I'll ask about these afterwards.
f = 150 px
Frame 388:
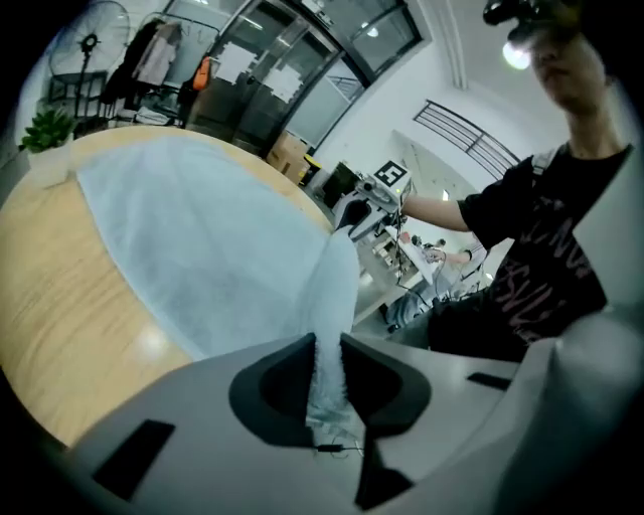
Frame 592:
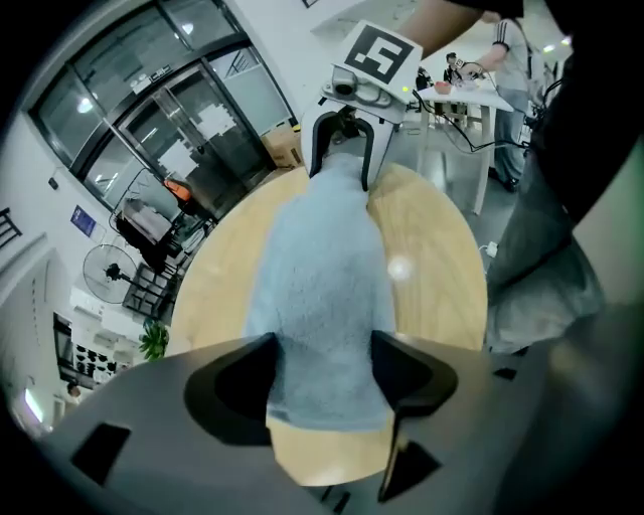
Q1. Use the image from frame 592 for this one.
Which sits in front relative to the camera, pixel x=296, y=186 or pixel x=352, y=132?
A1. Pixel x=296, y=186

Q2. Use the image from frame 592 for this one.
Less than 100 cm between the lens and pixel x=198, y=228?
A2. No

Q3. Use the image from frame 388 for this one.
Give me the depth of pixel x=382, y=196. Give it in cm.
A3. 28 cm

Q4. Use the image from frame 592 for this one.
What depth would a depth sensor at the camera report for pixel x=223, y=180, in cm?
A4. 220 cm

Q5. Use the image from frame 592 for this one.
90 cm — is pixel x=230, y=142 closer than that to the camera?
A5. No

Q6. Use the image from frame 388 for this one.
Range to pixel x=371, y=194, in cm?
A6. 30 cm

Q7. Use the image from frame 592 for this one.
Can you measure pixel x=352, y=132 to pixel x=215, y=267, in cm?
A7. 314 cm

